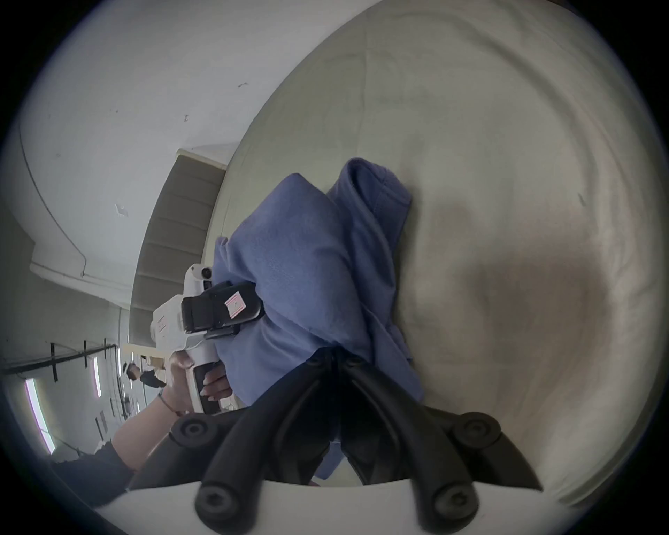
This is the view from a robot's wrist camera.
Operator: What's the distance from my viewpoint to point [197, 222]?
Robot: The depth is 91.2 cm.
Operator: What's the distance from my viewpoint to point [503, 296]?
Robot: The depth is 6.1 cm.
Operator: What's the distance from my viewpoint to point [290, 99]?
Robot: The depth is 35.9 cm.
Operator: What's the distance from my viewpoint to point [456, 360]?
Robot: The depth is 7.1 cm.
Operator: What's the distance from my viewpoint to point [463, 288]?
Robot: The depth is 7.5 cm.
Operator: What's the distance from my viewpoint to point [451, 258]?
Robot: The depth is 8.2 cm.
